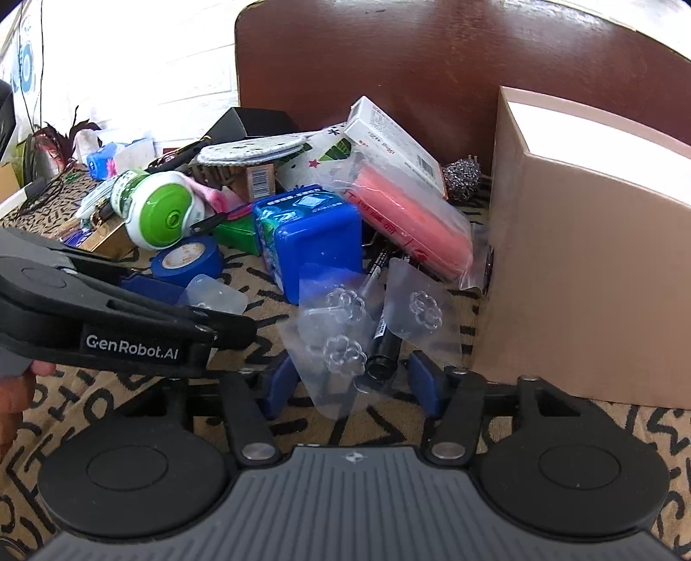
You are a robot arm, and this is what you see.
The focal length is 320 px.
Operator: From the camera, how far is the black marker at column 381, row 350?
Options: 27.4 centimetres | 15.7 centimetres
Robot: 15.7 centimetres
Operator: When you look at this picture and think about how far things are from the camera, which would you say is nearer, the surface at column 167, row 310 or the surface at column 315, row 360?
Options: the surface at column 315, row 360 | the surface at column 167, row 310
Robot: the surface at column 167, row 310
Operator: For this image, determine the depth of the surface at column 449, row 350.
Options: 16.8 centimetres | 12.0 centimetres
Robot: 16.8 centimetres
